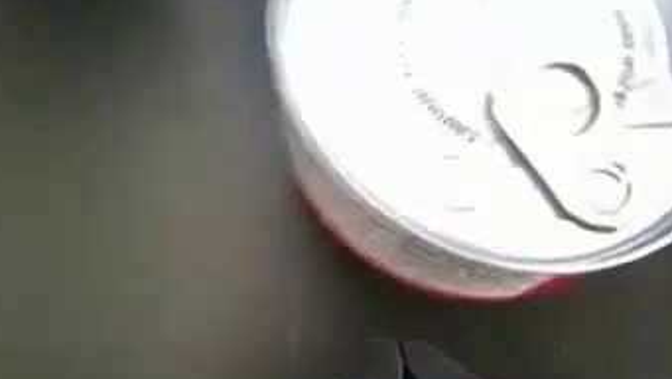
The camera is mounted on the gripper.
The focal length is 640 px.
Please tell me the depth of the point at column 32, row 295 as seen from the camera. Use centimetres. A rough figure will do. 12 centimeters
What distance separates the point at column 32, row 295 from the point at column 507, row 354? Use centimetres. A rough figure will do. 9 centimeters
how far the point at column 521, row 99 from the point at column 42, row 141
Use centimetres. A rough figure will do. 9 centimeters
